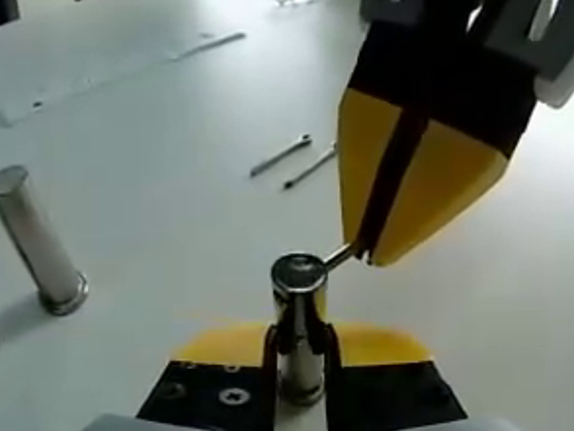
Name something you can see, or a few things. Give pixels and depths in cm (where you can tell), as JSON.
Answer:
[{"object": "thin cotter pin", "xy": [336, 256]}, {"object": "short upright metal pin", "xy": [301, 311], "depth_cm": 10.4}]

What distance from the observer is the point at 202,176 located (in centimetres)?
24.2

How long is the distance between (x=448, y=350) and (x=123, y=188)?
0.635 feet

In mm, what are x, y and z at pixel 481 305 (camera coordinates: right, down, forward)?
(83, 42, 164)

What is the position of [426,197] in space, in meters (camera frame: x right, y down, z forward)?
(0.037, -0.004, 0.105)

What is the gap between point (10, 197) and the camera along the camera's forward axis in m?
0.126

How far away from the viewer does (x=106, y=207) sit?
22.1 centimetres

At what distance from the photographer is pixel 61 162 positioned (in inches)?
10.10

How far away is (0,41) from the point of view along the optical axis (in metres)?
0.559

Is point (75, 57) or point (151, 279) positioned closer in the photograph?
point (151, 279)

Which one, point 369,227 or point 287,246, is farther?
point 287,246

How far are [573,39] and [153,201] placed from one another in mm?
211

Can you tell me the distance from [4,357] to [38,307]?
0.032 m

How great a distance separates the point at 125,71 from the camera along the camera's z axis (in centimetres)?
38.4

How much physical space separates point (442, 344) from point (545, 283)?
0.211ft

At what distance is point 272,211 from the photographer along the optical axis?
0.712ft

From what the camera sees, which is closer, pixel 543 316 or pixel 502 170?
pixel 502 170

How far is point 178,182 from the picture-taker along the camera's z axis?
23.9cm
